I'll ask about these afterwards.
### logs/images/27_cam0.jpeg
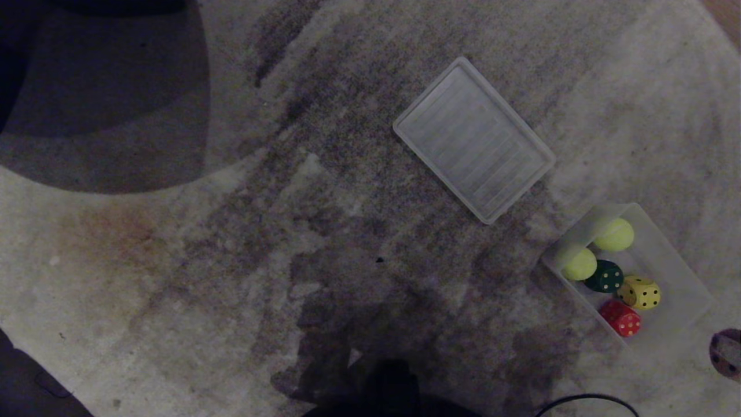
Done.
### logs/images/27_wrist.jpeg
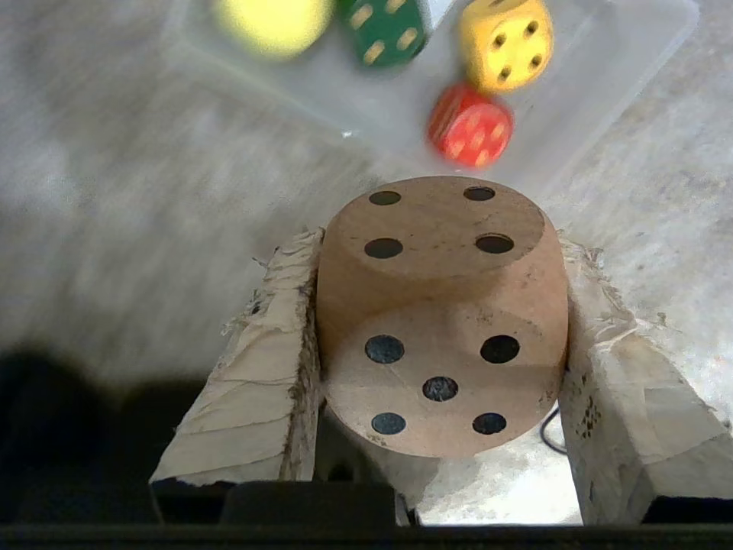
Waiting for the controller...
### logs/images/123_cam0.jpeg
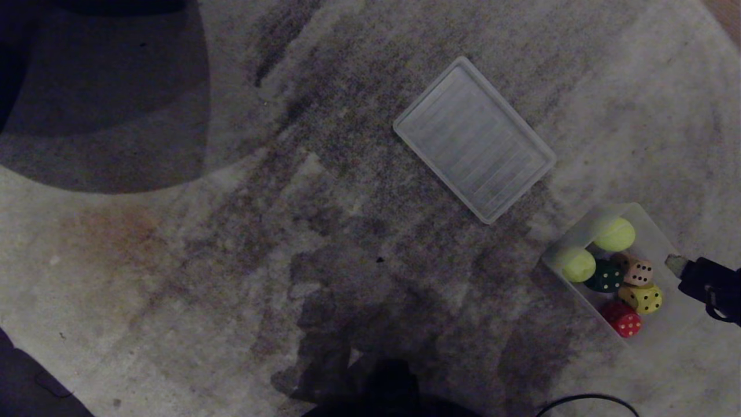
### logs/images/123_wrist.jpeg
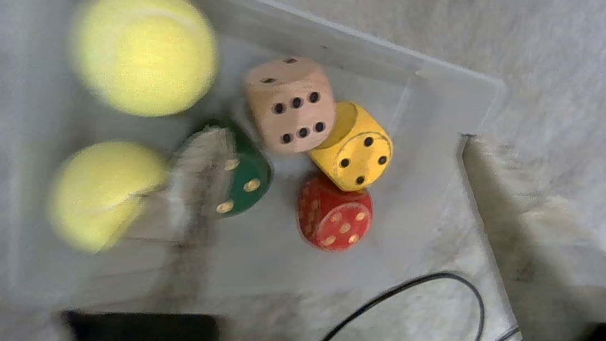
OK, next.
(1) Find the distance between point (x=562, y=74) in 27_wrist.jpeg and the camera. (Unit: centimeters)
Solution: Point (x=562, y=74) in 27_wrist.jpeg sits 37.0 centimeters from the camera.
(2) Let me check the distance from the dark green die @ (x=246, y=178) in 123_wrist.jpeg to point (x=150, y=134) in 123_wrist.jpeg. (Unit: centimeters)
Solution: Straight-line distance, the dark green die @ (x=246, y=178) in 123_wrist.jpeg to point (x=150, y=134) in 123_wrist.jpeg: 7.5 centimeters.
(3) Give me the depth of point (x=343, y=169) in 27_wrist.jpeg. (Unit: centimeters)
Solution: The camera is separated from point (x=343, y=169) in 27_wrist.jpeg by 40.0 centimeters.
